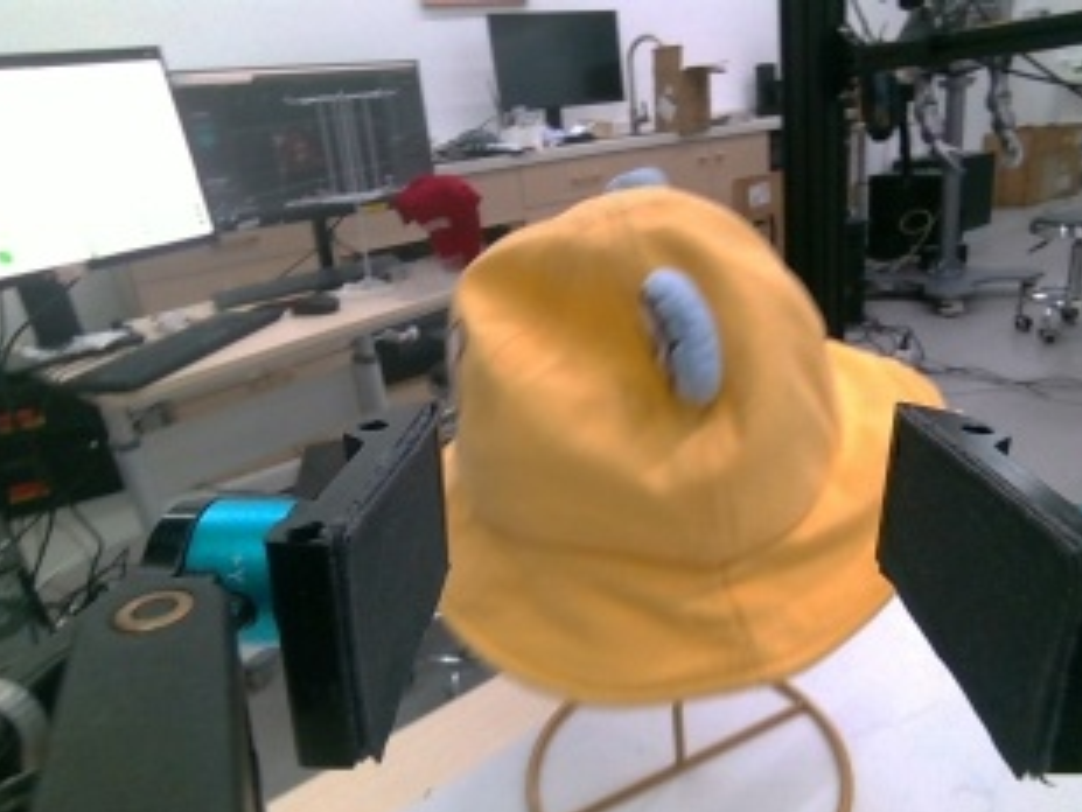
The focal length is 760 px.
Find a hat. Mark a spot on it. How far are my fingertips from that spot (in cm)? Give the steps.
Where the fingertips would meet: at (656, 469), depth ≈ 11.4 cm
Hat: at (670, 446), depth ≈ 23.2 cm
Forward = object depth − fingertip depth = 23.2 − 11.4 = 11.8 cm
Right of the fingertips ≈ 1.4 cm
Down from the fingertips ≈ 0.1 cm
Straight-line distance = √(forward² + right² + down²) = √(11.8² + 1.4² + 0.1²) = 11.9 cm
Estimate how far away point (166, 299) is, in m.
2.170
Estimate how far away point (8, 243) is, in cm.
130.0
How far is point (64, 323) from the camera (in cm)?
145.4
